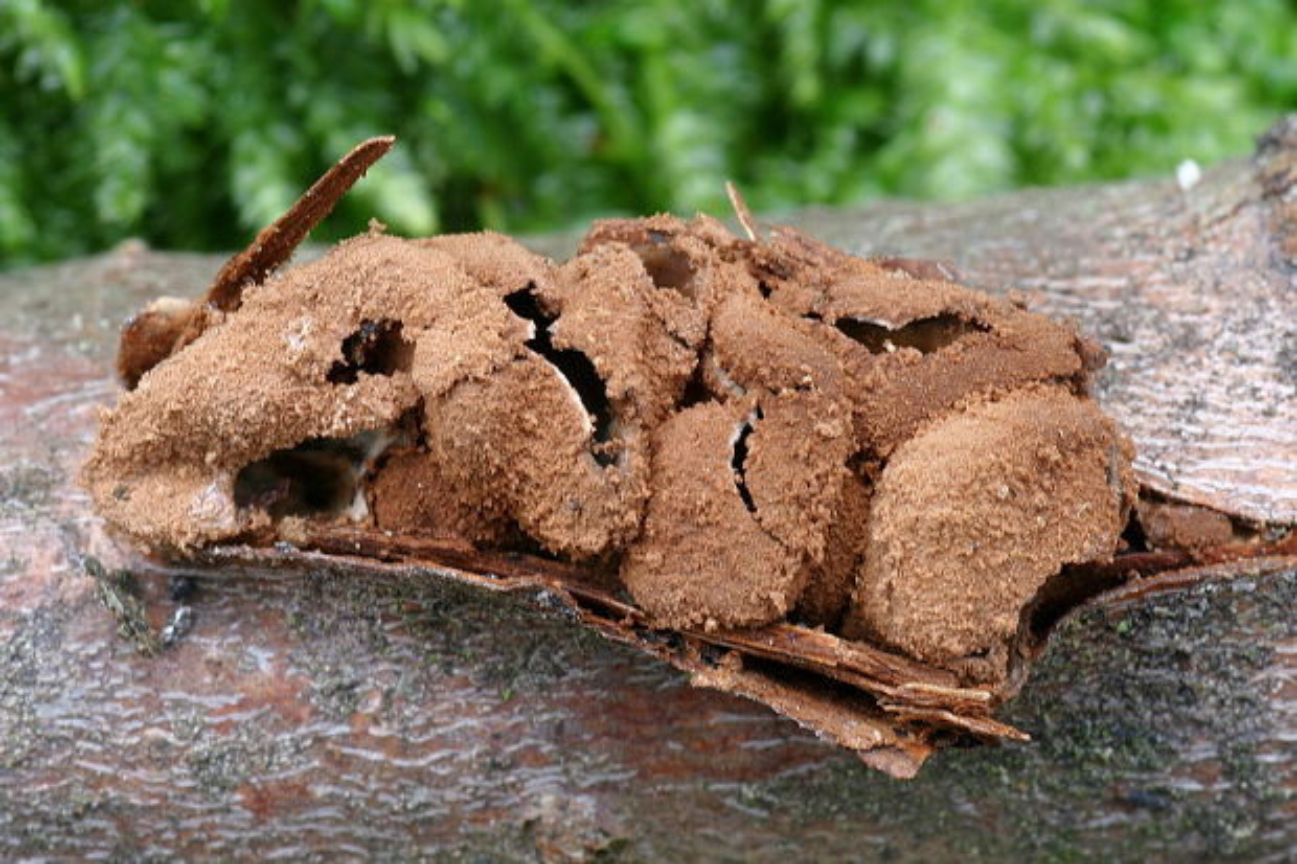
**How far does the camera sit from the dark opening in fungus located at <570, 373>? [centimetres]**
About 5.5 centimetres

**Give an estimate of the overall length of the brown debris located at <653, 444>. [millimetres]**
About 30 millimetres

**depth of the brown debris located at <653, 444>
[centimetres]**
About 5.4 centimetres

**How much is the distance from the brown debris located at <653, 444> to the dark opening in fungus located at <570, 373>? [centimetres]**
About 0.3 centimetres

